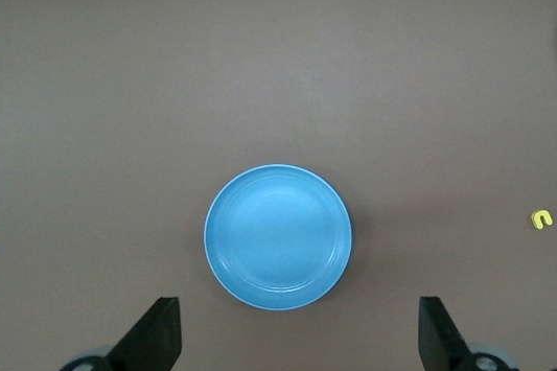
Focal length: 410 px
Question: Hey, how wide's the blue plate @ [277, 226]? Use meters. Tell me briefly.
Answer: To fit around the blue plate @ [277, 226], the fingers should spread 0.199 m.

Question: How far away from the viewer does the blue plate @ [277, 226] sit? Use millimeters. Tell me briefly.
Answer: The z-distance from the camera to the blue plate @ [277, 226] is 562 mm.

